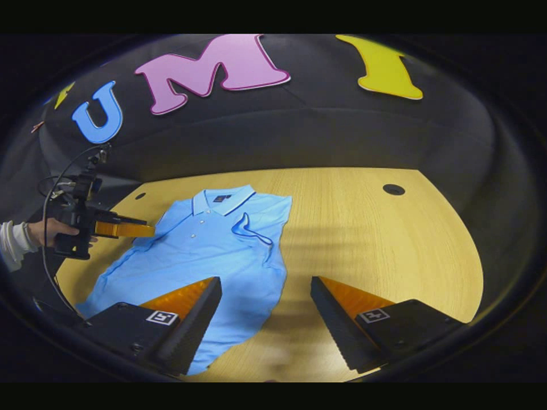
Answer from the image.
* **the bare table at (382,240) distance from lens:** 26.4 cm.
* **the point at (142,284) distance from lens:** 22.2 cm.
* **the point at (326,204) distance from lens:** 37.6 cm.
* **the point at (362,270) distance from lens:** 22.4 cm.
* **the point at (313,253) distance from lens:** 27.0 cm.
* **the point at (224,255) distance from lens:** 28.3 cm.
